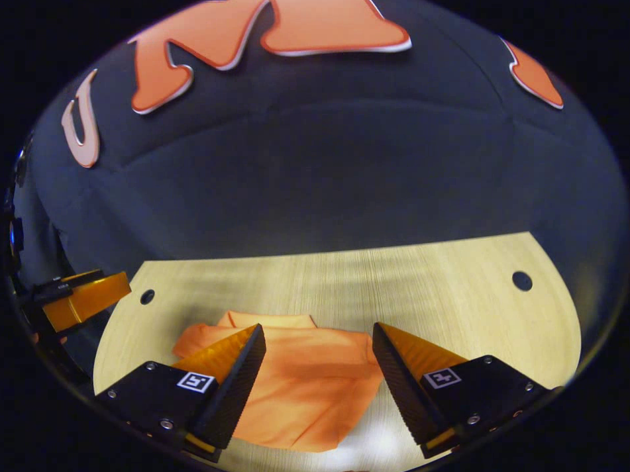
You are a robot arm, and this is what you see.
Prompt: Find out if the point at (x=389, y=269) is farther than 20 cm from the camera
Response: Yep.

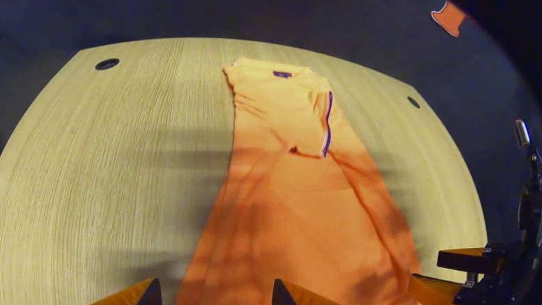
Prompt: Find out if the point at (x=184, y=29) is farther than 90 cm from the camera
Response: Nope.

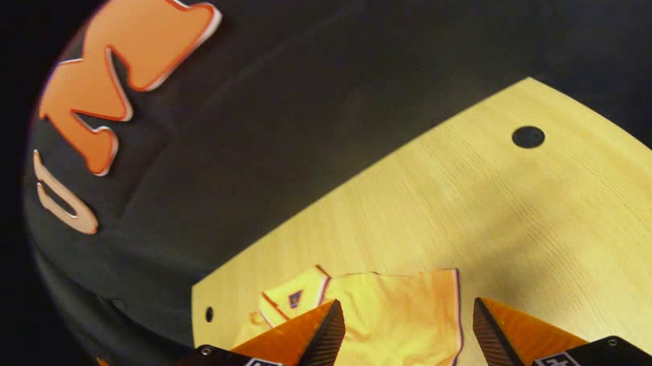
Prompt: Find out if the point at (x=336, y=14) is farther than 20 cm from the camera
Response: Yep.

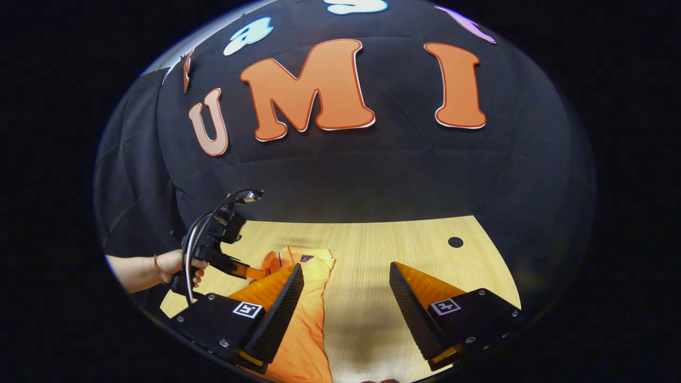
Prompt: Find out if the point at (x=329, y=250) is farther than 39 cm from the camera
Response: Yep.

